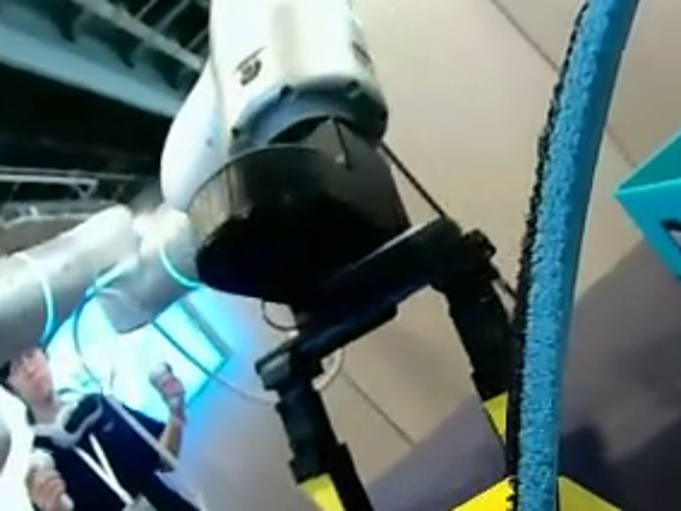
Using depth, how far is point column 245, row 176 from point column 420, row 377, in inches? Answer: 65.5
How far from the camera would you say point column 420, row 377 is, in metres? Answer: 1.749
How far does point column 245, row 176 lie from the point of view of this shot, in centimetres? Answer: 18.2
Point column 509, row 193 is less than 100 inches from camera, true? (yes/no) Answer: yes
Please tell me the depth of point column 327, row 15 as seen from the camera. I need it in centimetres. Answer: 27.1
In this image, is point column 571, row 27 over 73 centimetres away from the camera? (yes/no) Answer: yes
